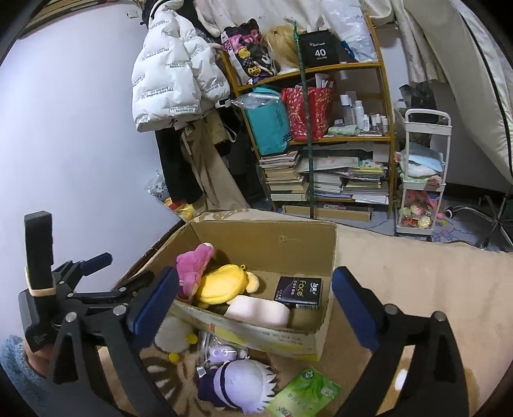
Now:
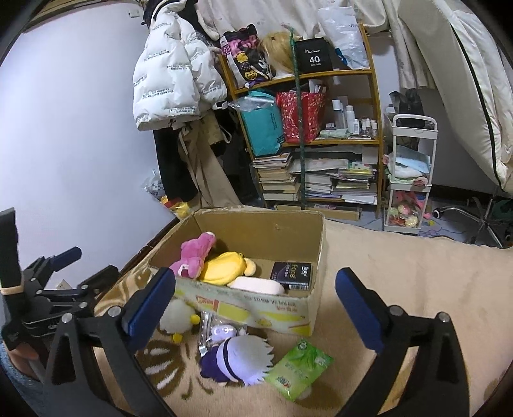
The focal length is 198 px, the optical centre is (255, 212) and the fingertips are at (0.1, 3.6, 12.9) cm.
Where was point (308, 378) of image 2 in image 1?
[313, 410]
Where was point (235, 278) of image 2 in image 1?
[235, 296]
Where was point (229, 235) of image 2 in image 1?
[230, 245]
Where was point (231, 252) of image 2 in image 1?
[231, 265]
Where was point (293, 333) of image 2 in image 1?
[299, 359]
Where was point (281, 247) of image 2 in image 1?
[288, 259]
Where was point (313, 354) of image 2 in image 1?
[319, 384]
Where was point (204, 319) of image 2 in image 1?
[202, 339]
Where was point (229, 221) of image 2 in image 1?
[230, 230]
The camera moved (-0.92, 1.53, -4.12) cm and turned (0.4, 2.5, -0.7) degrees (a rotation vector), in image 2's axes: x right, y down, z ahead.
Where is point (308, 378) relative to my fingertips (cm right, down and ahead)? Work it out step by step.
Same point in image 1: (313, 410)
Lens distortion: too large to triangulate
Estimated depth ≈ 16.3 cm
Right of the camera ≈ 6.2 cm
Down from the camera ≈ 19.3 cm
From the fingertips = (right, down, depth) - fingertips = (6.2, 19.3, 16.3) - (0.1, 3.6, 12.9) = (6.1, 15.7, 3.4) cm
Would the fingertips close on that exact spot? no
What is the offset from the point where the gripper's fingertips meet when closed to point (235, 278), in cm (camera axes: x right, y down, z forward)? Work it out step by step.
Same point in image 1: (235, 296)
Lens distortion: too large to triangulate
Estimated depth ≈ 29.5 cm
Right of the camera ≈ -3.1 cm
Down from the camera ≈ 10.2 cm
From the fingertips = (right, down, depth) - fingertips = (-3.1, 10.2, 29.5) - (0.1, 3.6, 12.9) = (-3.2, 6.6, 16.6) cm
Would the fingertips close on that exact spot? no
